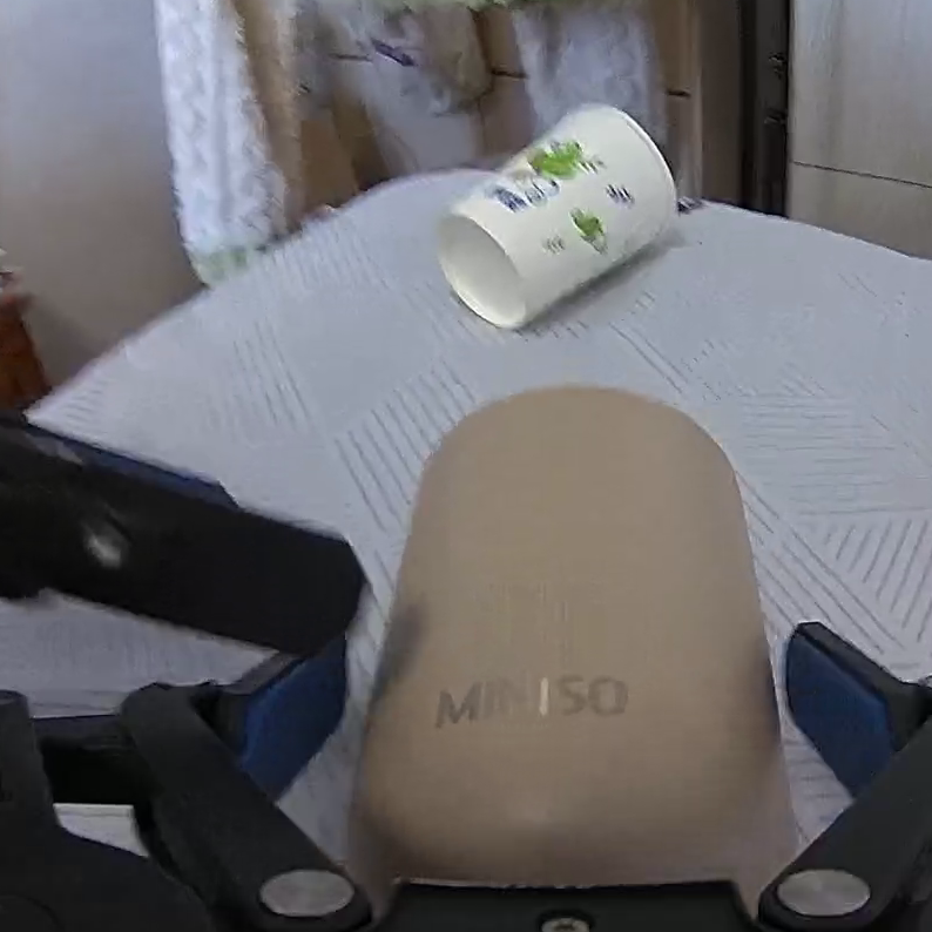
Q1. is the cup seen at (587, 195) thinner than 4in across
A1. yes

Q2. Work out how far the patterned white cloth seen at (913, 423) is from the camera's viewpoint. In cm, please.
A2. 28.0cm

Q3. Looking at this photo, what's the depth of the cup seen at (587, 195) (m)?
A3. 0.323m

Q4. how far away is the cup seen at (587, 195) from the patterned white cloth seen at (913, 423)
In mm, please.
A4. 146mm

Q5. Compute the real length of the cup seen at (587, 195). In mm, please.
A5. 100mm

